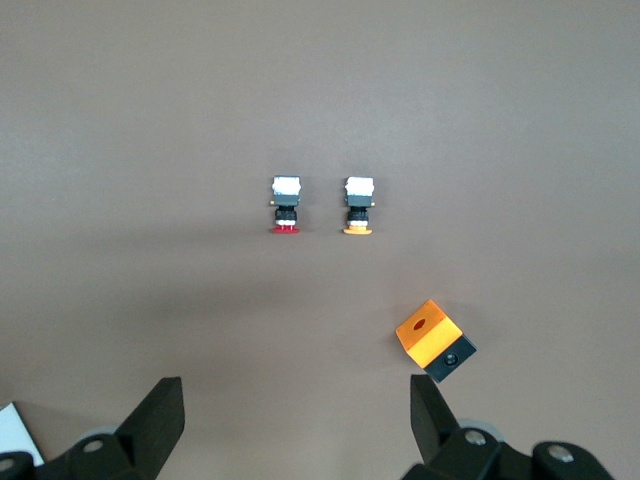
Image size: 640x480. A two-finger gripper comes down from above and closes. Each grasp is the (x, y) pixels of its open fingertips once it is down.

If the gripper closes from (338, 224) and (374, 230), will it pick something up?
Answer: Yes

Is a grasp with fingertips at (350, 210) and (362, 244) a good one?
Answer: No

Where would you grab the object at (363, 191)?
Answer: [[338, 204], [377, 205]]

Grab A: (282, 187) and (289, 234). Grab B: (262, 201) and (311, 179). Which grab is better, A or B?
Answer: B

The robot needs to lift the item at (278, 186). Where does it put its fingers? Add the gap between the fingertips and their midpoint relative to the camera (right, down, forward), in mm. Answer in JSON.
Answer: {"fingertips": [[268, 204], [306, 204]], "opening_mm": 52, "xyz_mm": [-48, -51, 532]}

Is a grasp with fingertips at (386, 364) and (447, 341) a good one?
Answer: No

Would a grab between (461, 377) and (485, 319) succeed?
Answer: No

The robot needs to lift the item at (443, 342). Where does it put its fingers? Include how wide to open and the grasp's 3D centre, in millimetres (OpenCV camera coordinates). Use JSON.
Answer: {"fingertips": [[411, 362], [460, 319]], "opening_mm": 90, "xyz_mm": [156, 137, 532]}

